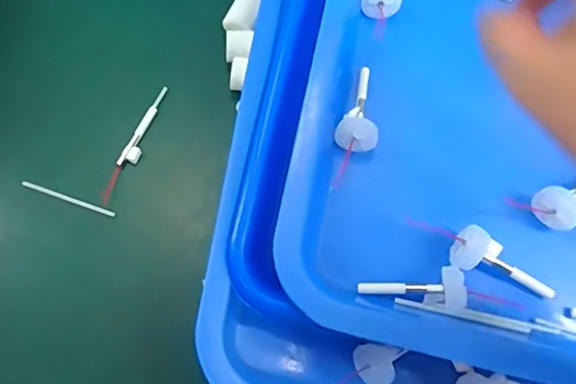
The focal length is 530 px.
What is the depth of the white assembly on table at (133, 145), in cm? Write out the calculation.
Opposite edges: (167, 87), (103, 205)
True size ≈ 8.4 cm
Size in the image = sqrt((167 - 103)^2 + (205 - 87)^2) = 134 px
Depth = focal length * true size / size in the image = 530 * 8.4 / 134 = 33.2 cm
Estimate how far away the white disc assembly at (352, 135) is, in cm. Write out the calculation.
Opposite edges: (367, 67), (332, 189)
True size ≈ 6.5 cm
Size in the image = sqrt((367 - 332)^2 + (189 - 67)^2) = 127 px
Depth = focal length * true size / size in the image = 530 * 6.5 / 127 = 27.1 cm
